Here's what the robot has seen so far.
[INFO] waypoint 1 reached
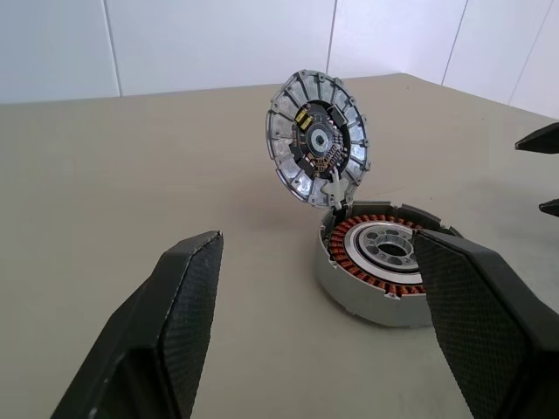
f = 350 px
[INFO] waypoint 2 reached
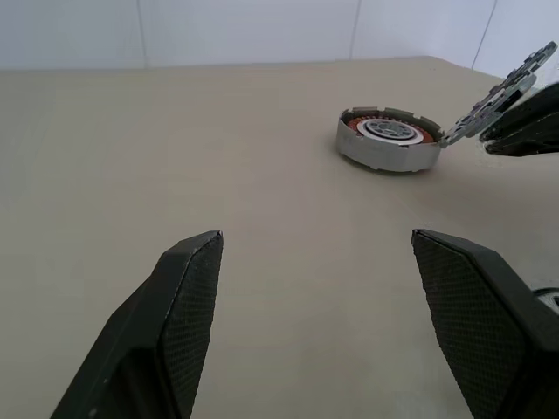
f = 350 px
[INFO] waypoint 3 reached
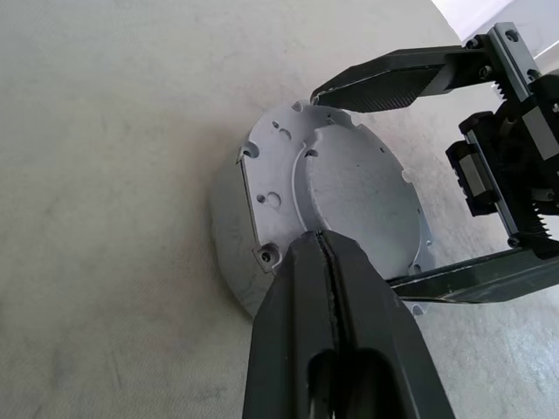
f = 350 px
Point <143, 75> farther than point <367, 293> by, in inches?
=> 2.9 inches
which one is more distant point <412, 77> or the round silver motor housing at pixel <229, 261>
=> point <412, 77>
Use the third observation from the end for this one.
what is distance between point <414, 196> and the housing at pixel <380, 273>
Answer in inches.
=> 6.2 inches
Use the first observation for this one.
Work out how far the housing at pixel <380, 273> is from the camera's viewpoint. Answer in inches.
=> 8.0 inches
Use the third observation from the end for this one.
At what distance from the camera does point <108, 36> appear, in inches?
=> 19.5 inches
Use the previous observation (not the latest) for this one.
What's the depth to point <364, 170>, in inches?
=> 12.7 inches
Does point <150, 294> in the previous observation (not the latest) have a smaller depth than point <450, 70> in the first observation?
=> yes
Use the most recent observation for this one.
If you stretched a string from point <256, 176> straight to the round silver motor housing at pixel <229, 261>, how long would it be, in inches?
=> 1.2 inches
